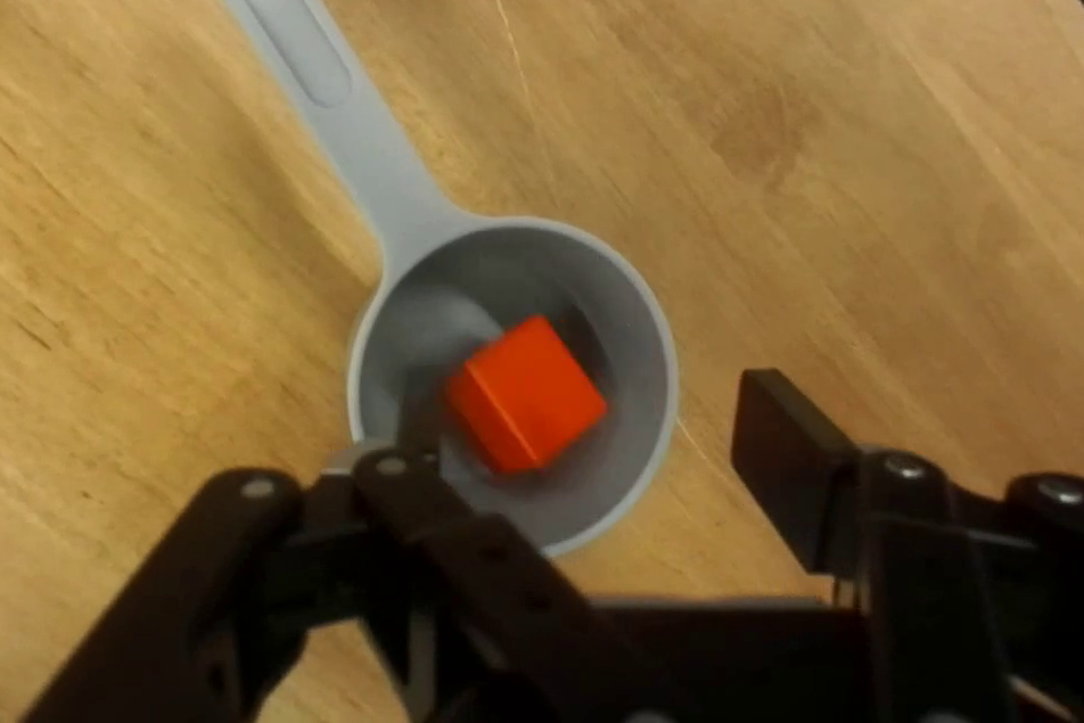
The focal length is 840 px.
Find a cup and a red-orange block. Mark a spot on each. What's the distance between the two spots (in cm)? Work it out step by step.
Cup: at (482, 271), depth: about 24.7 cm
Red-orange block: at (527, 402), depth: about 23.0 cm
Offset in the image plane: about 3.9 cm
Depth offset = 24.7 - 23.0 = 1.7 cm
Straight-line distance = sqrt(offset in the image plane^2 + depth offset^2) = sqrt(3.9^2 + 1.7^2) = 4.3 cm
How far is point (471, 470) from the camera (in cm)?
25.5
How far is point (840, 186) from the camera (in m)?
0.291
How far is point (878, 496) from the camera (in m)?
0.113
